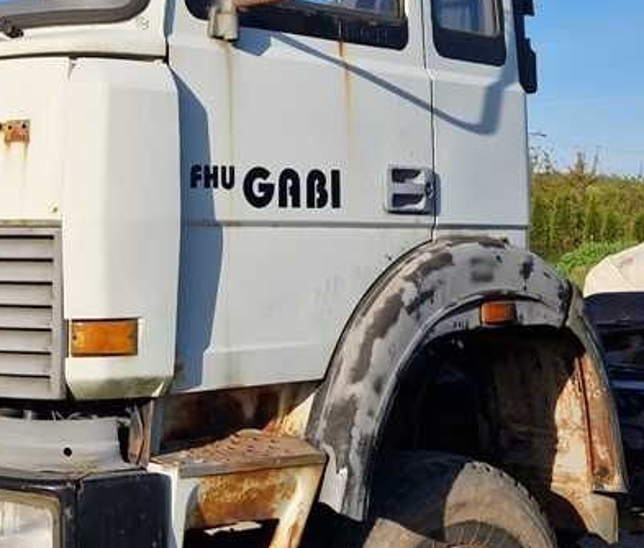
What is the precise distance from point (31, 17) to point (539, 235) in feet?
56.3

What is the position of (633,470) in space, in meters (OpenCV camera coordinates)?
(1.10, 0.69, 4.91)

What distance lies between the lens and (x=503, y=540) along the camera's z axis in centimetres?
383

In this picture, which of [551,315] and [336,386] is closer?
[336,386]

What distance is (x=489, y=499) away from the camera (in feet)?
12.5

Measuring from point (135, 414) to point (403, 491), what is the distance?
2.79 feet

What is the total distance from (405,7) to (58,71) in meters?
1.23

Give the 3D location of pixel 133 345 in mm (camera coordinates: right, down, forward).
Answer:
(-411, 155, 3016)

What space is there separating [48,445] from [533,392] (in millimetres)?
1821

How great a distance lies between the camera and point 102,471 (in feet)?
9.67

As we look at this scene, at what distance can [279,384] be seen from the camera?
3.47 metres

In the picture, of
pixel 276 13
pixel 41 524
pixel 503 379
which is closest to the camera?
pixel 41 524

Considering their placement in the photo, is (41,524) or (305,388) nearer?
(41,524)

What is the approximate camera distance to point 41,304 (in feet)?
9.81

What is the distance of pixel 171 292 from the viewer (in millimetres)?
3093

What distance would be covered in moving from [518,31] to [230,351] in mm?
1714

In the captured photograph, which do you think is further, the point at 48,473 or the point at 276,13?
the point at 276,13

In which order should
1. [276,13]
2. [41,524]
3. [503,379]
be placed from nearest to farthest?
[41,524]
[276,13]
[503,379]

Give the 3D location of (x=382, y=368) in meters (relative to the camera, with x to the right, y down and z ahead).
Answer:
(0.15, 0.23, 3.45)

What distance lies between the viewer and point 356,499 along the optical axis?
3286 mm

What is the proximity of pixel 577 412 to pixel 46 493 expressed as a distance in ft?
6.39

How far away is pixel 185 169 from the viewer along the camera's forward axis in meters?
3.20

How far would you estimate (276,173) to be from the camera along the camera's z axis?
11.3ft
